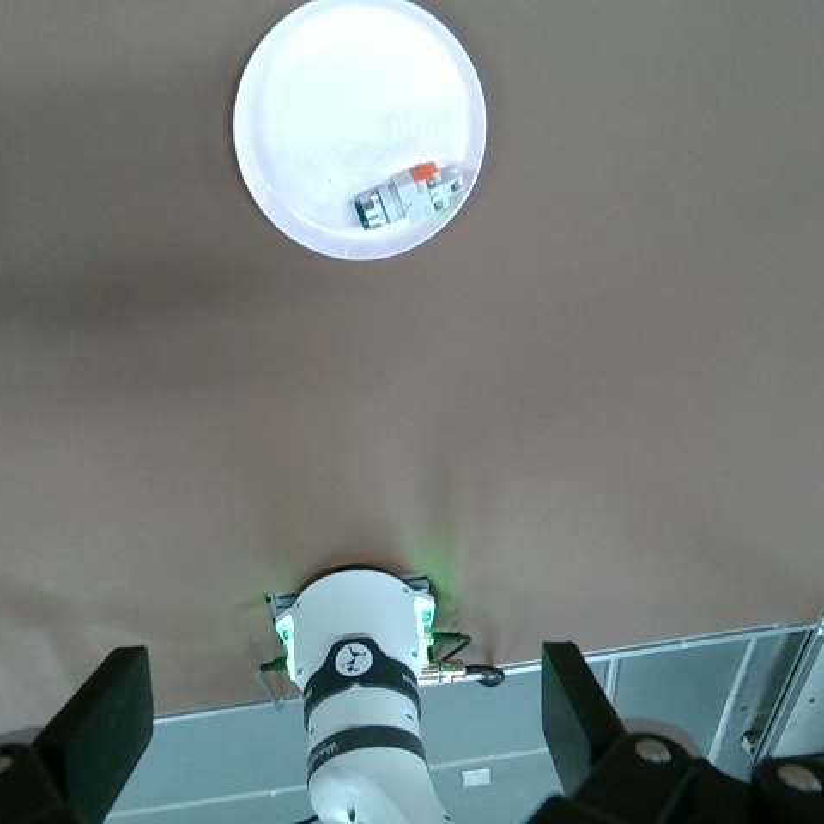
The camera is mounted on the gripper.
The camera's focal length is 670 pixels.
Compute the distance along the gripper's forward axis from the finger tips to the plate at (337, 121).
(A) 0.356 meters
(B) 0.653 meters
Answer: A
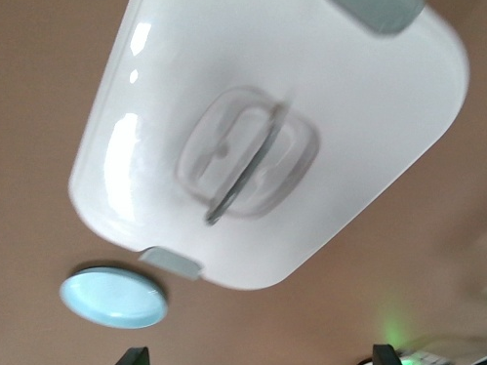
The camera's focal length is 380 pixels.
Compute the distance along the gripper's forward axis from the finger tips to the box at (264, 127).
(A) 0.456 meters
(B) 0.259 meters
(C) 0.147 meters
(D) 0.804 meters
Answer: C
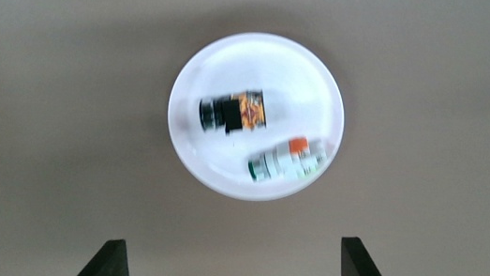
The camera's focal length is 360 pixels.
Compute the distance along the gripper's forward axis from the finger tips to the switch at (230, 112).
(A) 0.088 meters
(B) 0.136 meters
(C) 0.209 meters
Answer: C
